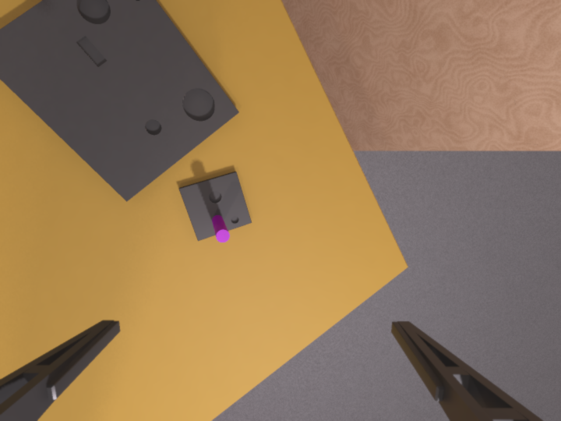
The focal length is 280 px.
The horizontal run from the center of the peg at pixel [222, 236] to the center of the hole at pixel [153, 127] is 4.4in.
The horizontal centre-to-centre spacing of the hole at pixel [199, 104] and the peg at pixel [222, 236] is 4.7in.
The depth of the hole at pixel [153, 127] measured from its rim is 0.2in.
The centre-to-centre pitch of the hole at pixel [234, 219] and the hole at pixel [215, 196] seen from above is 1.3in.
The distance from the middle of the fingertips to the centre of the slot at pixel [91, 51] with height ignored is 7.1in.
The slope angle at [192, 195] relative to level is 0 deg.
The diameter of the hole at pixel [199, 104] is 1.2in.
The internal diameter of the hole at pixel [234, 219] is 0.3in.
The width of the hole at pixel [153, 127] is 0.6in.
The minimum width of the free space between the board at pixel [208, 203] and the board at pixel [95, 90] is 0.8in.
